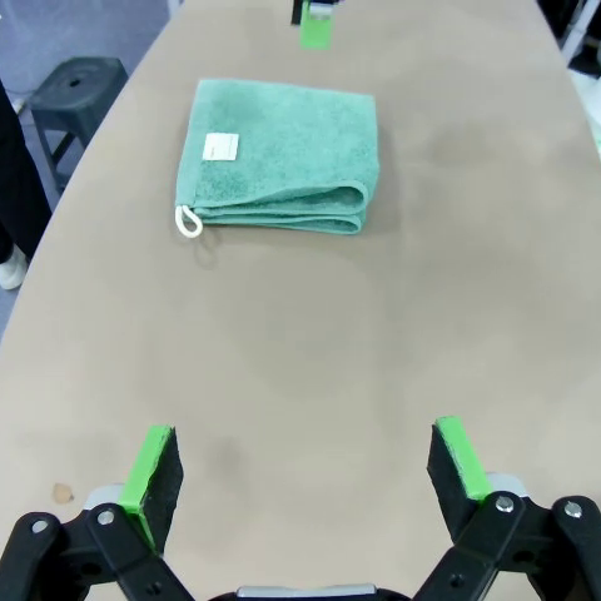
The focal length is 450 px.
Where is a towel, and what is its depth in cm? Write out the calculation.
Location: (281, 157)
Edges: (182, 158), (377, 158)
Span in pixels = 377 - 182 = 195 px
Actual span ≈ 18.2 cm
Depth = focal length · actual span / span in pixels = 450 · 18.2 / 195 = 42.0 cm
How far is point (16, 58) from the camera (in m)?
1.871
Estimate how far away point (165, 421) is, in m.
0.326
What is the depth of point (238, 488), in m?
0.309
